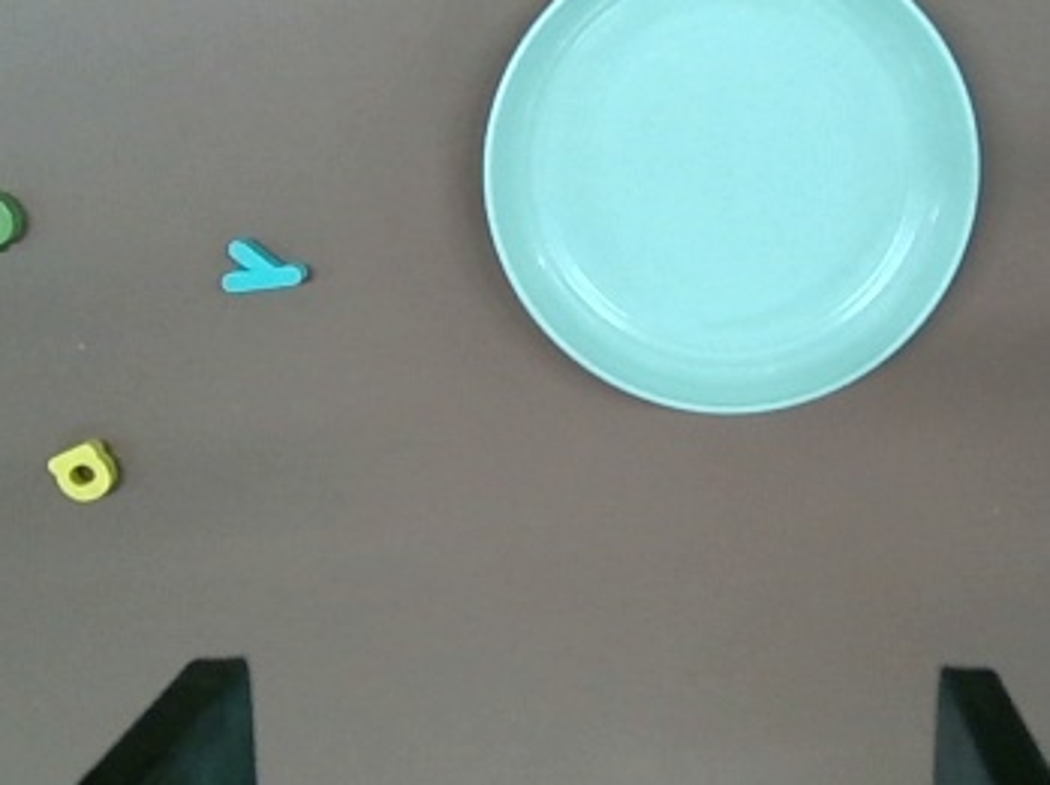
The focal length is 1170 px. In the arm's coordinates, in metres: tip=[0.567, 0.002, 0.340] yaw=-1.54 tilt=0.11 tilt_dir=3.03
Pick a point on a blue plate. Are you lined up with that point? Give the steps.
Blue plate: at (738, 157)
Where the gripper would land: (659, 230)
Gap right in the picture ≈ 0.034 m
Gap up in the picture ≈ 0.030 m
Picture right, in the arm's axes = (cos(yaw), sin(yaw)) = (cos(-1.54), sin(-1.54)) = (0.031, -1.000)
Picture up, in the arm's axes = (-sin(yaw), cos(yaw)) = (1.000, 0.031)
Move = gap right × picture right + gap up × picture up = 0.034 × (0.031, -1.000) + 0.030 × (1.000, 0.031) = (0.031, -0.033) m
New position = tip + move = (0.567, 0.002) + (0.031, -0.033) = (0.598, -0.031) m
Length of the move = √(0.031² + (-0.033)²) = 0.045 m
Lined up (within 0.02 m)? 0.045 ≥ 0.02, so no
